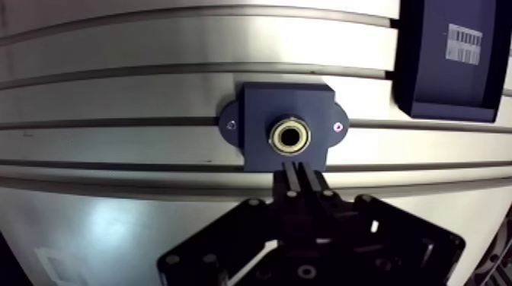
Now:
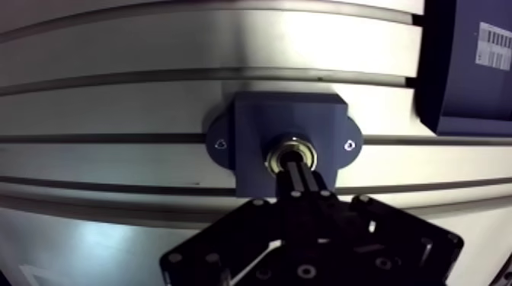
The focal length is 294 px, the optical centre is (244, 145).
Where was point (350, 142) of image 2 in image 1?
[338, 124]
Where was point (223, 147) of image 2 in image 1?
[234, 128]
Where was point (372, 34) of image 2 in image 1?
[356, 35]
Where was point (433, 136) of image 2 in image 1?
[411, 120]
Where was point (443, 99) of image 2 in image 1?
[415, 87]
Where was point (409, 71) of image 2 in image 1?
[388, 66]
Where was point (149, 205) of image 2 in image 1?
[165, 182]
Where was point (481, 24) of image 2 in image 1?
[450, 25]
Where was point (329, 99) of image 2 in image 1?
[320, 88]
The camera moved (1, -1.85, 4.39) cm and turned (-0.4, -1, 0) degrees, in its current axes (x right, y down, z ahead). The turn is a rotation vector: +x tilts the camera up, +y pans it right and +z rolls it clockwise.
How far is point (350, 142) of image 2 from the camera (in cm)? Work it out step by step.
Same point in image 1: (338, 124)
Lens distortion: small
Corrected for the turn = (338, 124) rotated by (0.4, 1, 0) degrees = (344, 122)
Parallax in y = 122 - 142 = -20 px
Pixels from centre = 122 - 145 = -23 px
Depth = (focal length * move down - pixels from centre * move ahead) / parallax = (294 * (-1.85) - (-23) * 4.39) / (-20) = (-543.9 - (-100.97)) / (-20) = -442.93 / (-20) = 22.1 cm
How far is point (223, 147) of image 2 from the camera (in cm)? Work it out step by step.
Same point in image 1: (234, 128)
Lens distortion: small
Corrected for the turn = (234, 128) rotated by (0.4, 1, 0) degrees = (239, 126)
Parallax in y = 126 - 147 = -21 px
Pixels from centre = 126 - 145 = -19 px
Depth = (focal length * move down - pixels from centre * move ahead) / parallax = (294 * (-1.85) - (-19) * 4.39) / (-21) = (-543.9 - (-83.41)) / (-21) = -460.49 / (-21) = 21.9 cm
